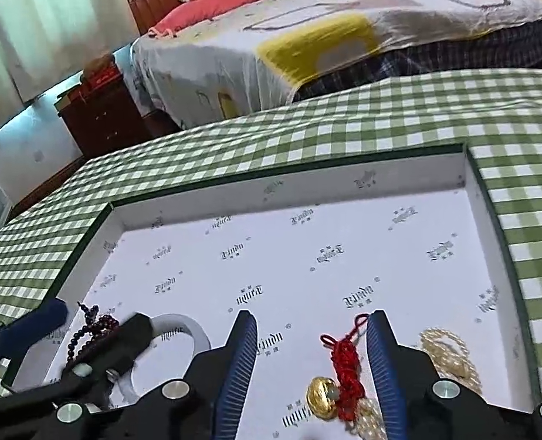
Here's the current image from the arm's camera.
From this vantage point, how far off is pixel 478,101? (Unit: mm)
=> 372
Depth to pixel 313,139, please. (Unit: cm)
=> 35.3
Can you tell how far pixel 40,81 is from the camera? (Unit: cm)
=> 190.3
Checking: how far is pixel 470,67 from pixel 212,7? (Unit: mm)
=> 1659
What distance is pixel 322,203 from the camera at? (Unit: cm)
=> 28.2
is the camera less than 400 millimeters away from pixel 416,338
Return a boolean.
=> True
